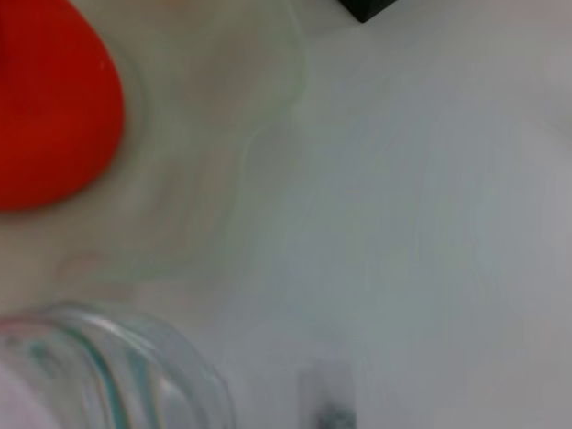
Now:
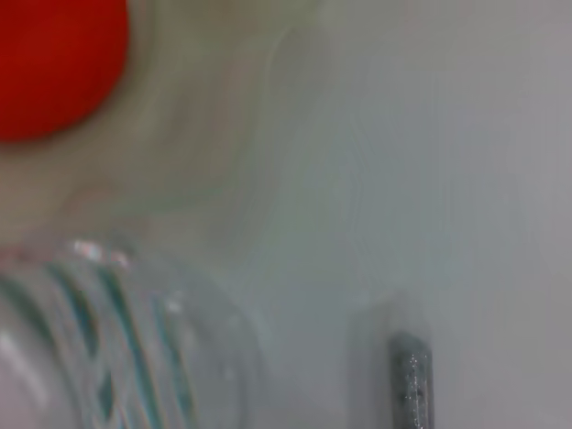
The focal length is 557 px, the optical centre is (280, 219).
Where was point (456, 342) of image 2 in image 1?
[413, 409]
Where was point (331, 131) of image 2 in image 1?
[301, 209]
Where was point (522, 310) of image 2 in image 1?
[474, 379]
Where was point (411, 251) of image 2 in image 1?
[372, 322]
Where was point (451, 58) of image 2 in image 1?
[409, 148]
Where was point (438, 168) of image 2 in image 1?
[397, 245]
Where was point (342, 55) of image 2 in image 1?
[312, 143]
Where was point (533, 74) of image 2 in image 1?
[481, 165]
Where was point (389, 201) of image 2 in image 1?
[353, 274]
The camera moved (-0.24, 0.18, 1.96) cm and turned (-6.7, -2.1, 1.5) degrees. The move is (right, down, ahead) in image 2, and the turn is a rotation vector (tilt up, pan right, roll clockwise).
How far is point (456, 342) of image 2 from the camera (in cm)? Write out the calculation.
Match in image 1: (413, 409)
Lens distortion: small
Without the rotation = (413, 409) rotated by (6.7, 2.1, -1.5) degrees = (434, 337)
Parallax in x = 434 - 456 = -22 px
Pixels from centre = 434 - 280 = 154 px
Depth = (focal length * move right - pixels from centre * move ahead) / parallax = (557 * (-0.24) - 154 * 1.96) / (-22) = (-133.68 - 301.84) / (-22) = -435.52 / (-22) = 19.8 cm
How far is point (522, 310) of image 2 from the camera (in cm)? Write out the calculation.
Match in image 1: (474, 379)
Lens distortion: small
Without the rotation = (474, 379) rotated by (6.7, 2.1, -1.5) degrees = (495, 307)
Parallax in x = 495 - 522 = -27 px
Pixels from centre = 495 - 280 = 215 px
Depth = (focal length * move right - pixels from centre * move ahead) / parallax = (557 * (-0.24) - 215 * 1.96) / (-27) = (-133.68 - 421.4) / (-27) = -555.08 / (-27) = 20.6 cm
